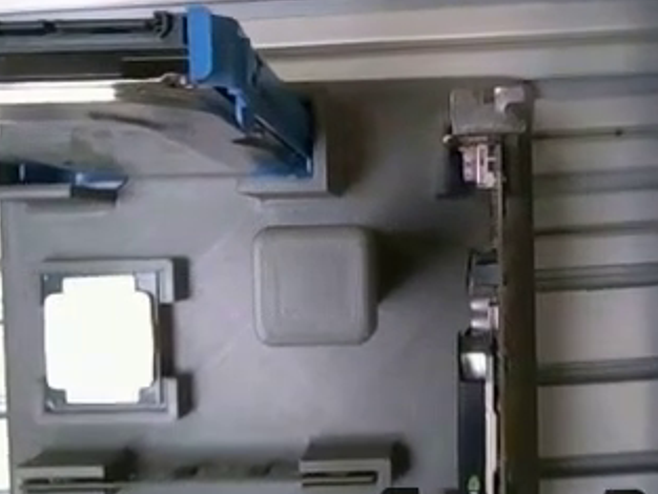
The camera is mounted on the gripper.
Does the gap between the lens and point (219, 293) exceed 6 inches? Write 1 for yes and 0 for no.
1
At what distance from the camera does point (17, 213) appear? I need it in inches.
14.1 inches
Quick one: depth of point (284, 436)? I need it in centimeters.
34.2 centimeters
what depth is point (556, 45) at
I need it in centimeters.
33.2 centimeters
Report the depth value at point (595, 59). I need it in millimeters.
330 millimeters
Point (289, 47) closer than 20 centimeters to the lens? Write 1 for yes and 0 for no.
0
